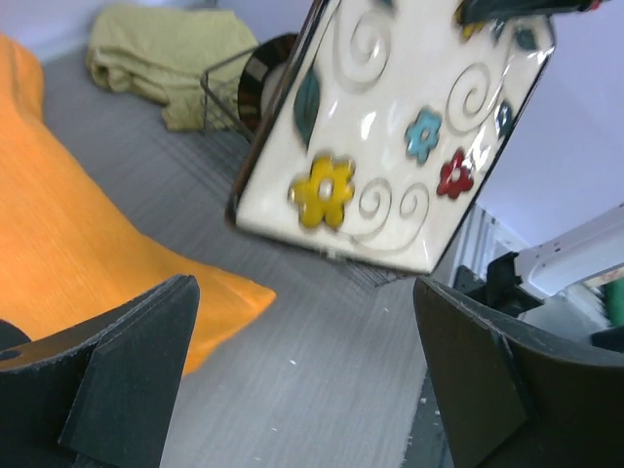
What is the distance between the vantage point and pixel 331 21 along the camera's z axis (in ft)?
0.57

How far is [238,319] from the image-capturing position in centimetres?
41.1

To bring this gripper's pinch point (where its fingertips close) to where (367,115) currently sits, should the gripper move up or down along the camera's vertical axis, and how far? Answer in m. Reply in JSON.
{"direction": "up", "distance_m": 0.085}

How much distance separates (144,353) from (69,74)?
1.886ft

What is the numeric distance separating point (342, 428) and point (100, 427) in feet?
1.46

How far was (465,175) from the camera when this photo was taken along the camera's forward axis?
0.30 m

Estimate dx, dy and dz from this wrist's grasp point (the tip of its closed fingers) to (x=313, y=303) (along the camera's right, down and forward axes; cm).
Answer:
(0.4, 7.7, 38.9)

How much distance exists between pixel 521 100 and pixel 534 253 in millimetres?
299

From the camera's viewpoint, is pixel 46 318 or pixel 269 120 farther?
pixel 46 318

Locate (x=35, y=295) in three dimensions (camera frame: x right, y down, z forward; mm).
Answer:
(-189, 41, 257)

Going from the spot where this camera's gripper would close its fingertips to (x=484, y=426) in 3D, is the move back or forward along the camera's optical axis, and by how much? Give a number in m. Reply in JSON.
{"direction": "back", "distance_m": 0.059}

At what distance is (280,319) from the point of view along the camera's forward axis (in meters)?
0.50

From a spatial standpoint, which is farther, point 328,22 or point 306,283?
point 306,283

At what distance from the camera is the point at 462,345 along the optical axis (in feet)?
0.34

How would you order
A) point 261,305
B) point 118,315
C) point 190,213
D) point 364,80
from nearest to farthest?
point 118,315 < point 364,80 < point 261,305 < point 190,213

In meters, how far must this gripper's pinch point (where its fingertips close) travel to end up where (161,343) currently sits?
0.06

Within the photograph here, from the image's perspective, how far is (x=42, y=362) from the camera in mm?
65

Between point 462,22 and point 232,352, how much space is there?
0.39 m

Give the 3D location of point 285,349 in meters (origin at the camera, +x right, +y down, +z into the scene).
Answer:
(-0.035, 0.144, 0.485)

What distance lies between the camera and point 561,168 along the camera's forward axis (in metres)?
0.75

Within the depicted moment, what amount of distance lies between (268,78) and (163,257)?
290mm

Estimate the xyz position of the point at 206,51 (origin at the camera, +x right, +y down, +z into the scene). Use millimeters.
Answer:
(-176, -304, 625)

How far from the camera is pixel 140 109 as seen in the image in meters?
0.55

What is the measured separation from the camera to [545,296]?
1.731ft

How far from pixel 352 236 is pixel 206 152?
40.2 centimetres

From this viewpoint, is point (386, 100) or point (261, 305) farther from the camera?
point (261, 305)

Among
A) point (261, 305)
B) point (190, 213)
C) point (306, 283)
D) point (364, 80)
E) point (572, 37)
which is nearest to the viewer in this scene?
point (364, 80)
